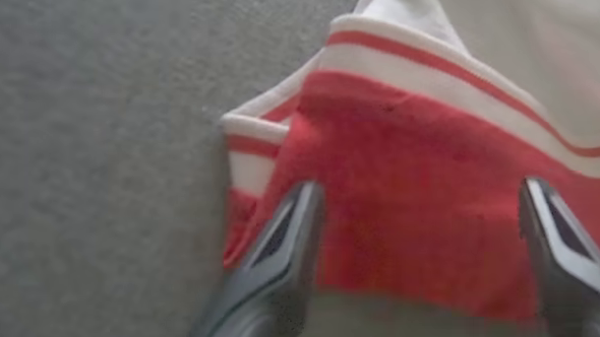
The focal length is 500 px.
3D distance between the spot at pixel (491, 21) and the spot at pixel (208, 232) (cm) = 10.2
the spot at pixel (491, 21) depth (from camera) (cm) = 14.4
the spot at pixel (353, 264) ↔ the spot at pixel (204, 246) distance (cm) = 3.2
range the spot at pixel (77, 45) to the spot at pixel (274, 186) (cm) = 4.9
the spot at pixel (77, 45) observed depth (cm) = 11.1
depth reading for the spot at pixel (208, 232) (cm) = 11.0
